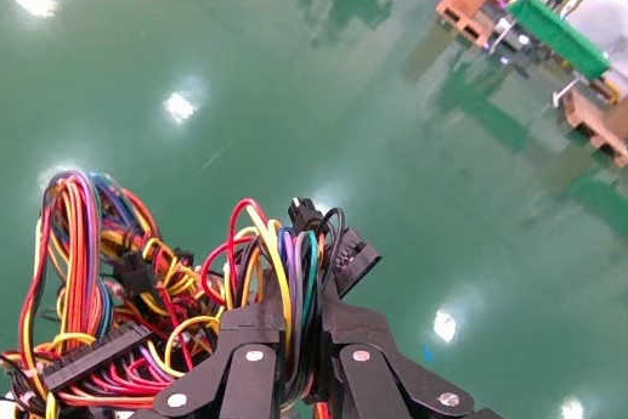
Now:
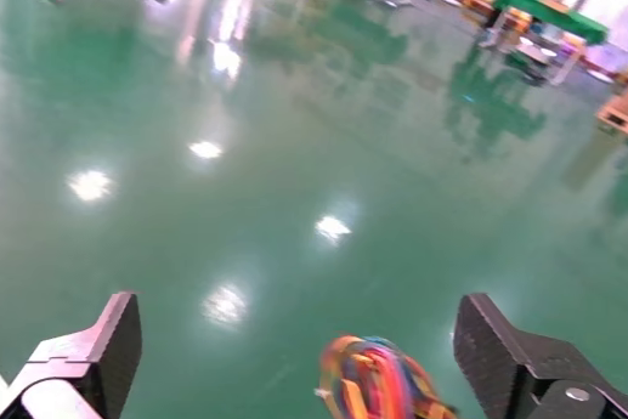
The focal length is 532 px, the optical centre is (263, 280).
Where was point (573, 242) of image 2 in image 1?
[405, 134]
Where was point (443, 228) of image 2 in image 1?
[288, 113]
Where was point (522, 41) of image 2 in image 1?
out of view
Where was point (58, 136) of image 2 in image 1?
out of view
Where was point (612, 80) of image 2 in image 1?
out of view
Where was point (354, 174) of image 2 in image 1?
[199, 47]
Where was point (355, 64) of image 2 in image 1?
out of view
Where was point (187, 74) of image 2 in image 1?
out of view
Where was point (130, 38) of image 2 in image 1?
out of view
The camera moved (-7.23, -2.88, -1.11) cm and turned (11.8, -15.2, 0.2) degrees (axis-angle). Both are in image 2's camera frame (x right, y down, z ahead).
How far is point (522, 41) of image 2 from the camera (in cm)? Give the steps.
In image 1: out of view, so can't triangulate
Depth ≈ 661.7 cm
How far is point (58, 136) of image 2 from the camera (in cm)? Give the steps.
In image 1: out of view, so can't triangulate
Depth ≈ 224.5 cm
